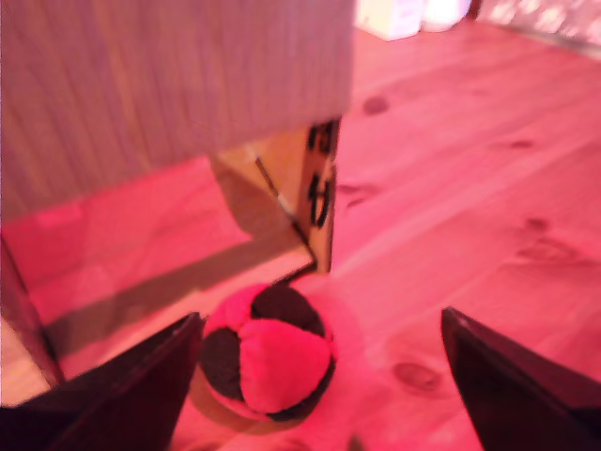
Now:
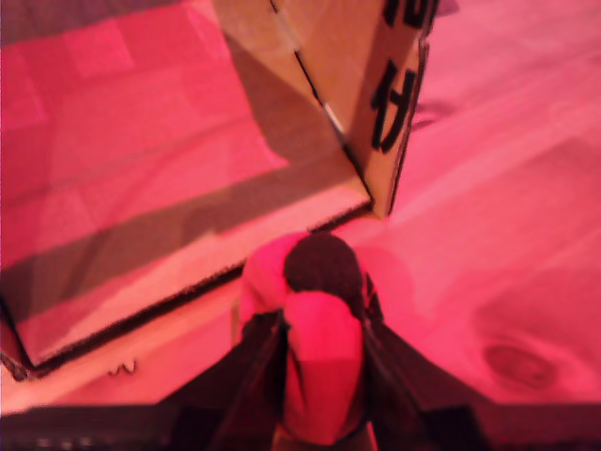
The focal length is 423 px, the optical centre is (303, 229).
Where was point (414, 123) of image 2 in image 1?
[348, 203]
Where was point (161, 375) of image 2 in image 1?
hidden
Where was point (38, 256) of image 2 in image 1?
[73, 312]
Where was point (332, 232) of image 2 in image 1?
[287, 286]
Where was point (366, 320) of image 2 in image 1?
on the gripper
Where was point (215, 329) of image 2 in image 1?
hidden
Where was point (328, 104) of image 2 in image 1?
[281, 194]
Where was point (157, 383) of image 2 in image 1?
hidden
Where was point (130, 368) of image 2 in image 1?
hidden
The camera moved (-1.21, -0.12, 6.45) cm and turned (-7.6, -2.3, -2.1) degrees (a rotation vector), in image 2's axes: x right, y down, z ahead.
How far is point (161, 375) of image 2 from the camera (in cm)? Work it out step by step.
Same point in image 1: hidden, so can't triangulate
Estimated depth ≈ 13.9 cm
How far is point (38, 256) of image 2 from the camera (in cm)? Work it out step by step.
Same point in image 1: (73, 312)
Lens distortion: small
Corrected for the turn = (73, 312) rotated by (7.6, 2.3, 2.1) degrees = (96, 246)
Parallax in x = 96 − 38 = 58 px
Pixels from centre = 96 − 303 = -207 px
Depth = (focal length × move right − pixels from centre × move ahead) / parallax = (423 × (-1.21) − (-207) × 6.45) / 58 = (-511.83 − (-1335.15)) / 58 = 823.32 / 58 = 14.2 cm
